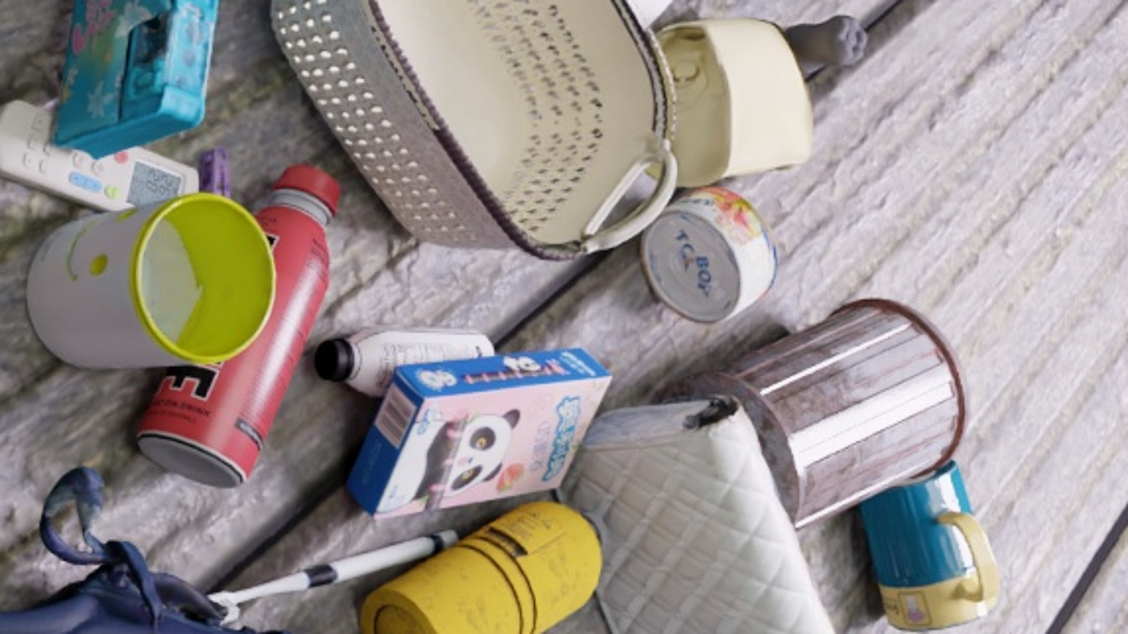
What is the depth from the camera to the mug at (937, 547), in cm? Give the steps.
Edge pixels: (906, 484), (956, 626)
Actual span across the view ≈ 11.0 cm
Apparent span = √((956 − 906)² + (626 − 484)²) = 151 px
Focal length ≈ 1810 px
Depth = focal length × actual span / apparent span = 1810 × 11.0 / 151 = 131.9 cm
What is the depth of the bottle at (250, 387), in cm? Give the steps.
Edge pixels: (327, 173), (176, 475)
Actual span across the view ≈ 18.2 cm
Apparent span = √((327 − 176)² + (475 − 173)²) = 338 px
Depth = focal length × actual span / apparent span = 1810 × 18.2 / 338 = 97.5 cm
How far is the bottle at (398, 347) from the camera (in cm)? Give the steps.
Edge pixels: (317, 375), (487, 336)
Actual span across the view ≈ 10.1 cm
Apparent span = √((487 − 317)² + (375 − 336)²) = 174 px
Depth = focal length × actual span / apparent span = 1810 × 10.1 / 174 = 105.1 cm
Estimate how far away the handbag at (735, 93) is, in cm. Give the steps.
Edge pixels: (726, 18), (749, 175)
Actual span across the view ≈ 10.9 cm
Apparent span = √((749 − 726)² + (175 − 18)²) = 159 px
Depth = focal length × actual span / apparent span = 1810 × 10.9 / 159 = 124.1 cm
